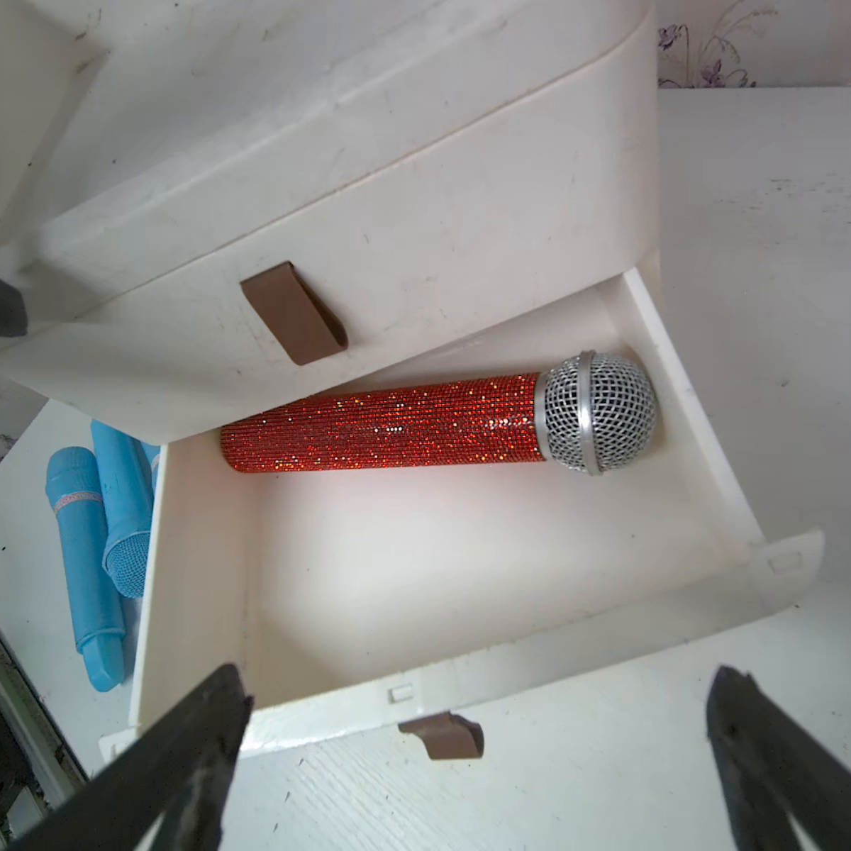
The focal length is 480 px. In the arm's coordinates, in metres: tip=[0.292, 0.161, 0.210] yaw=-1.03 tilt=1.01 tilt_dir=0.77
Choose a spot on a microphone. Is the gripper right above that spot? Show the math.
Microphone: pixel (574, 415)
Going straight down, the gripper lands at: (594, 705)
Offset right in the picture: about 0.018 m, ignoring height (the point only appears left of the landing spot because of the viewpoint)
Offset up in the picture: about 0.096 m
Picture right, in the arm's axes = (cos(yaw), sin(yaw)) = (cos(-1.03), sin(-1.03)) = (0.515, -0.857)
Picture up, in the arm's axes = (-sin(yaw), cos(yaw)) = (0.857, 0.515)
Move = offset right * picture right + offset up * picture up = 0.018 * (0.515, -0.857) + 0.096 * (0.857, 0.515) = (0.092, 0.034) m
Target = tip + move = (0.292, 0.161) + (0.092, 0.034) = (0.384, 0.195) m
Length of the move = sqrt(0.092^2 + 0.034^2) = 0.098 m
Lined up (within 0.02 m)? 0.098 >= 0.02, so no
